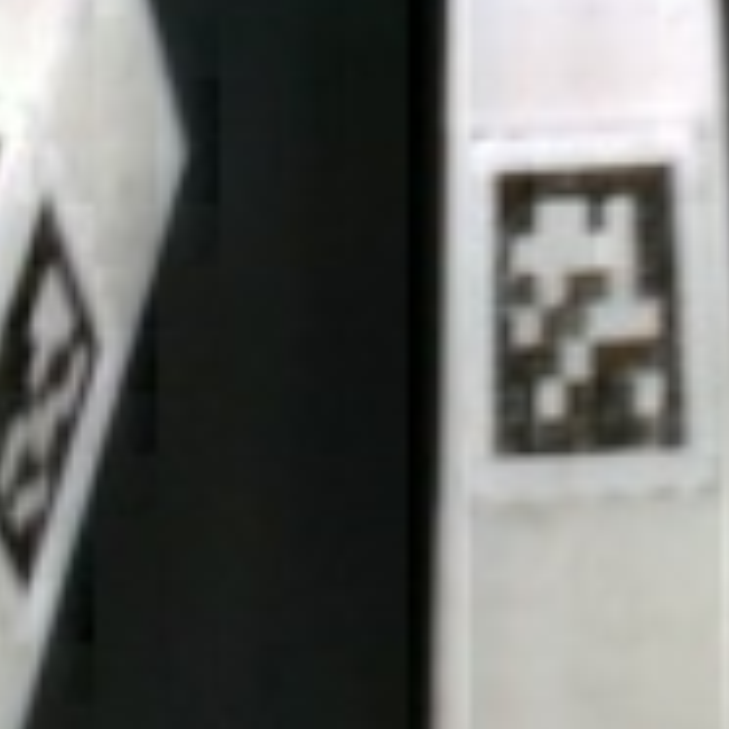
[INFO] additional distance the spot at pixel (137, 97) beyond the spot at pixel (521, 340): 3.7 cm.
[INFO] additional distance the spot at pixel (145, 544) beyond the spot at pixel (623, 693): 4.9 cm.
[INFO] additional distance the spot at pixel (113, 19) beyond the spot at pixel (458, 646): 3.8 cm.
